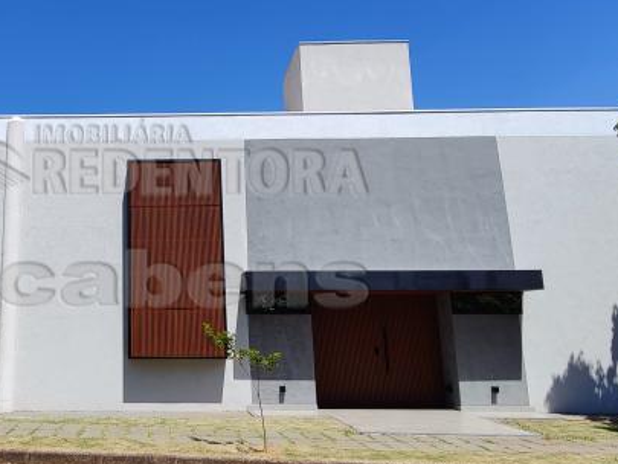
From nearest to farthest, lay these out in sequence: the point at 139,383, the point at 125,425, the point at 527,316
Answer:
the point at 125,425
the point at 139,383
the point at 527,316

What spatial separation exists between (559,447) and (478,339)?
573cm

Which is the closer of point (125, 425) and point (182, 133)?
point (125, 425)

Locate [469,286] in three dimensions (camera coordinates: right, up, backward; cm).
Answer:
(351, -125, -1716)

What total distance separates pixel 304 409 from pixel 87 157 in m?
8.31

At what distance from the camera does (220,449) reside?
10.4 m

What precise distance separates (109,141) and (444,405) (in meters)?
11.0

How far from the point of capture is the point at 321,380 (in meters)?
18.0

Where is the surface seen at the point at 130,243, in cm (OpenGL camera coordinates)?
(-449, -30, -1579)

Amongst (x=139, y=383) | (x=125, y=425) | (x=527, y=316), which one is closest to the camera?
(x=125, y=425)

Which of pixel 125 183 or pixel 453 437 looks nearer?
pixel 453 437

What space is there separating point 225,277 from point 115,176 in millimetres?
3862

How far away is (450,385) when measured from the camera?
1813 centimetres

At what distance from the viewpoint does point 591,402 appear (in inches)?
726

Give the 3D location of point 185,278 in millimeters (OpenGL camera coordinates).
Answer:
(-3112, -1156, -15924)

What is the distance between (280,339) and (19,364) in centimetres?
652

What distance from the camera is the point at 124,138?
16.6 meters

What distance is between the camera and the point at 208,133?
1723 cm

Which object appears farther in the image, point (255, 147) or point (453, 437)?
point (255, 147)

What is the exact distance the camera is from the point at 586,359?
18615 mm

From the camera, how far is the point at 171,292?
15786 millimetres

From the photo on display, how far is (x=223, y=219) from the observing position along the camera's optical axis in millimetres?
16628

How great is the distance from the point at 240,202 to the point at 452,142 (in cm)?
585
